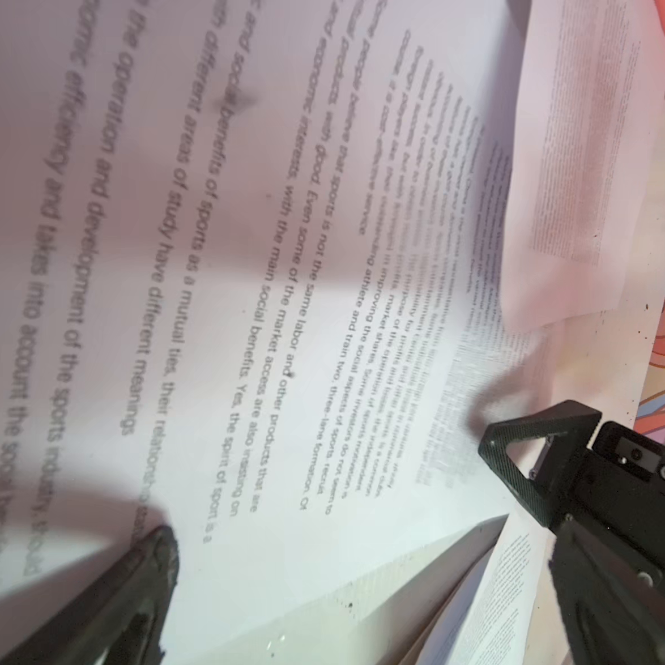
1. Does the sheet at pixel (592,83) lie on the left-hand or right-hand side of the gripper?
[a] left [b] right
[b]
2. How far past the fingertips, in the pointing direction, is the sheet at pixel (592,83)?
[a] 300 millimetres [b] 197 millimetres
[b]
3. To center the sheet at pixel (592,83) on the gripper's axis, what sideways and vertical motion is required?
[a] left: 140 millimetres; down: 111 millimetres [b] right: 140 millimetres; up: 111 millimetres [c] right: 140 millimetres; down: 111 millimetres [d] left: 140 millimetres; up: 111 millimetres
[b]
